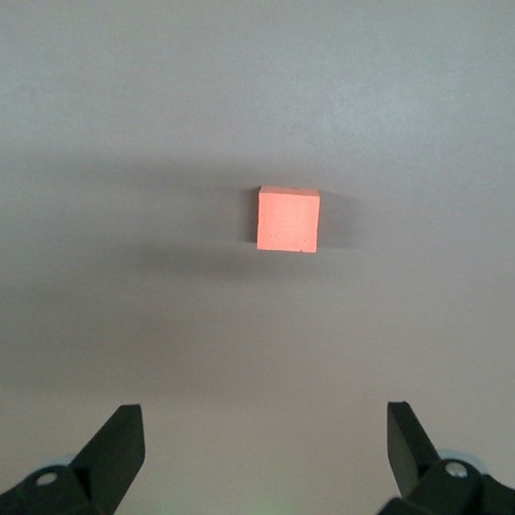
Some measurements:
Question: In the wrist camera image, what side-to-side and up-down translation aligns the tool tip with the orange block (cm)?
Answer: right: 0.9cm, then up: 7.7cm

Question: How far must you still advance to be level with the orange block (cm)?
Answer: 27.2cm

